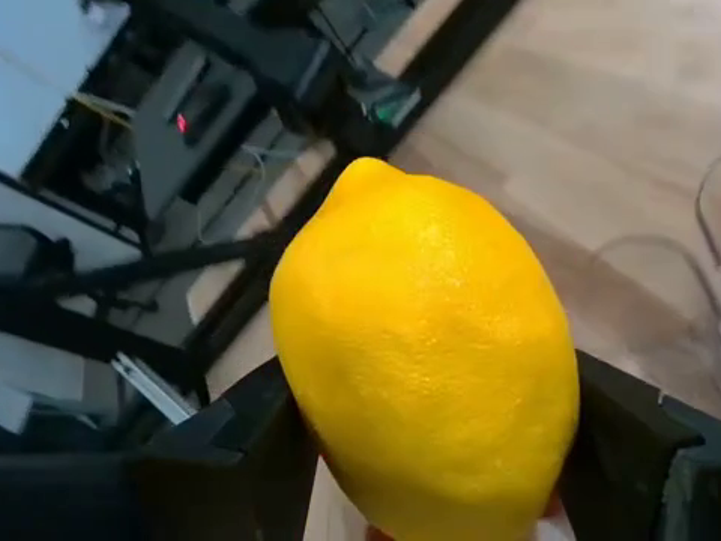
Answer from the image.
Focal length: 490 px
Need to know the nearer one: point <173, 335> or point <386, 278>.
It looks like point <386, 278> is nearer.
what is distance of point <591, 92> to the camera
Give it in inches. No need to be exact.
16 inches, roughly.
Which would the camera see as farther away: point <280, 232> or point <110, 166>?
Probably point <110, 166>.
